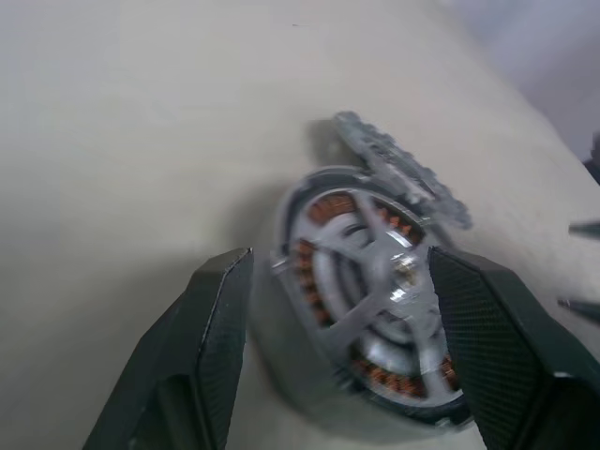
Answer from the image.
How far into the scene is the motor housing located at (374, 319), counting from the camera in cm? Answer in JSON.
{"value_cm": 11.0}
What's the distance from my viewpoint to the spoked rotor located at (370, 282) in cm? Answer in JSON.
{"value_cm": 12.0}
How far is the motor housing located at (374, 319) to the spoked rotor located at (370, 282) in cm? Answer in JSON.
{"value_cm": 1.3}
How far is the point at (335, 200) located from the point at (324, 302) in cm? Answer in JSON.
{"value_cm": 4.6}
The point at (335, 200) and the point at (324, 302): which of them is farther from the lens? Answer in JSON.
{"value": "point at (335, 200)"}
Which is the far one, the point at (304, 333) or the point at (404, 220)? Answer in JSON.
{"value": "point at (404, 220)"}
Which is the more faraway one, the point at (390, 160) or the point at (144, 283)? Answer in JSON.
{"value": "point at (390, 160)"}
